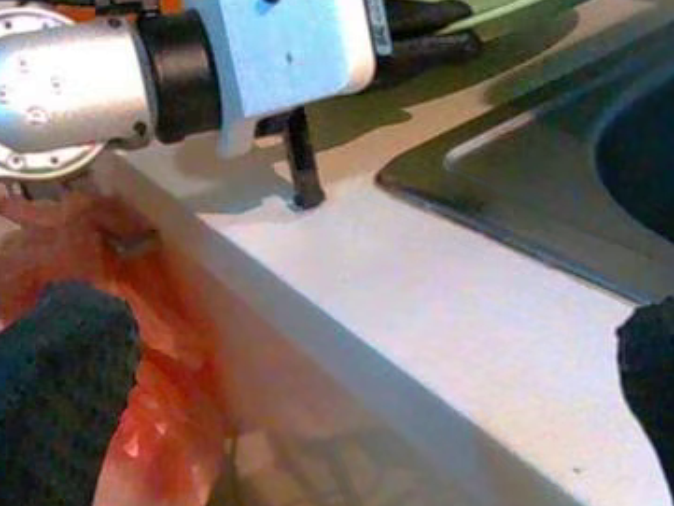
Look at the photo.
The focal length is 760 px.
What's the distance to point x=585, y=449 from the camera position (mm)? 190
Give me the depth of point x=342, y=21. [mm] 235
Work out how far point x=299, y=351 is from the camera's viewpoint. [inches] 12.2
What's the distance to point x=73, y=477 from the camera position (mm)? 83
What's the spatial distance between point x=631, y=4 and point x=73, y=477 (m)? 0.458
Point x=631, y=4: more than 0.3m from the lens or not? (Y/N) Y
